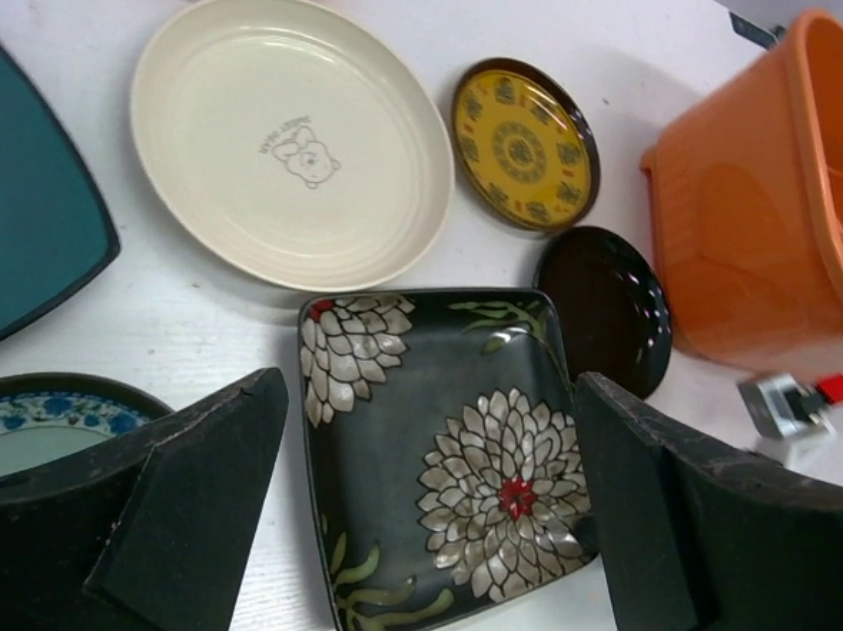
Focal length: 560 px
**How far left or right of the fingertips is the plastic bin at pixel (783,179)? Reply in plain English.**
That's 242 mm to the right.

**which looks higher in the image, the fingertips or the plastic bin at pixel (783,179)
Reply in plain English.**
In the image, the plastic bin at pixel (783,179) appears higher than the fingertips.

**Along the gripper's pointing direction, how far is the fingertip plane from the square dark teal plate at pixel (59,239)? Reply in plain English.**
115 mm more.

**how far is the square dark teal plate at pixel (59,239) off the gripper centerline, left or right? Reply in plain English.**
181 mm to the left, approximately.

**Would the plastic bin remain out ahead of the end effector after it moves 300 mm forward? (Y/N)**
N

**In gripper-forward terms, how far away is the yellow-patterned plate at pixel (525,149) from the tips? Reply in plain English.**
Looks like 323 mm.

